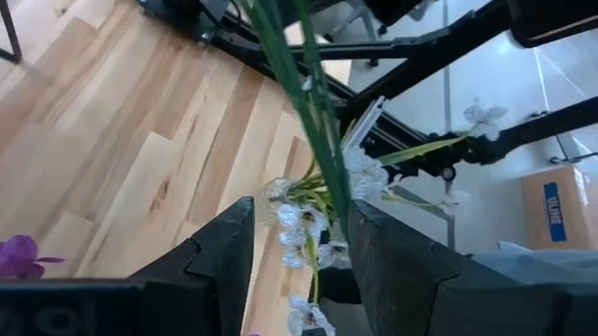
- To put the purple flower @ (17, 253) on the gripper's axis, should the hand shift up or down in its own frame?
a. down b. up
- a. down
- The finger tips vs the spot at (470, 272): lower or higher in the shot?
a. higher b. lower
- a. higher
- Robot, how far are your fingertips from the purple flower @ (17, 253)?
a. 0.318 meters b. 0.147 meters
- b. 0.147 meters
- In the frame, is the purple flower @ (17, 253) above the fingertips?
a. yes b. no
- b. no
